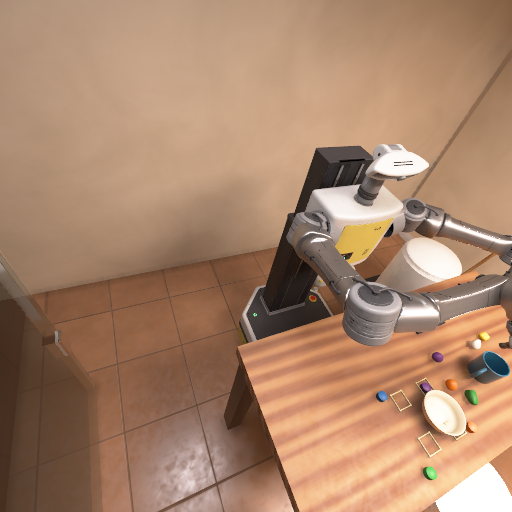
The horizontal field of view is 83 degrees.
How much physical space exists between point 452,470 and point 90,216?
1.785 metres

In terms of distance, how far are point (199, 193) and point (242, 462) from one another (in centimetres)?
141.8

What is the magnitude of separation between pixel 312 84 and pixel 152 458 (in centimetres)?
197.1

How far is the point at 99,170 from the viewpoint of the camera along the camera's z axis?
1.368 meters

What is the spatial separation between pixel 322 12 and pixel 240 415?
181.3cm

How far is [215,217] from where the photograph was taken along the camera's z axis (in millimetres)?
1879

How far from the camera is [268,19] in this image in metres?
1.182

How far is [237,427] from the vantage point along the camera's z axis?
146.1 cm

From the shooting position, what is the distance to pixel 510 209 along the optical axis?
1.927 metres

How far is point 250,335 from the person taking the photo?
1544mm

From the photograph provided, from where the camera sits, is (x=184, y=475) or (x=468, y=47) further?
(x=468, y=47)

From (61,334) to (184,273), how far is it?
1.020 m

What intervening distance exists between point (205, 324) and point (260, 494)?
0.895 meters

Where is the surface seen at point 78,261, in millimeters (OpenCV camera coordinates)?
(-1062, 33, 1713)

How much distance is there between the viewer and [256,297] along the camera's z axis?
1704 millimetres

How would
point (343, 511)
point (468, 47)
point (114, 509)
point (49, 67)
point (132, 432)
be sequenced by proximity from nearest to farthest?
point (343, 511) → point (49, 67) → point (114, 509) → point (132, 432) → point (468, 47)

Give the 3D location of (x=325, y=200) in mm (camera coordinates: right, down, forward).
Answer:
(228, -182, 940)

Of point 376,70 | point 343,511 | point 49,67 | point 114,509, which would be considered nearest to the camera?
point 343,511

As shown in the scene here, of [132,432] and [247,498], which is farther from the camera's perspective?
[132,432]

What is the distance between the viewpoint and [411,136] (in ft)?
6.671

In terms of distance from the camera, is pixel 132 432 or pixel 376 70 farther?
pixel 376 70

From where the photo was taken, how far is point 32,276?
166.5cm

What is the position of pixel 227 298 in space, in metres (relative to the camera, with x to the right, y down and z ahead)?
(-0.196, 0.293, 1.972)
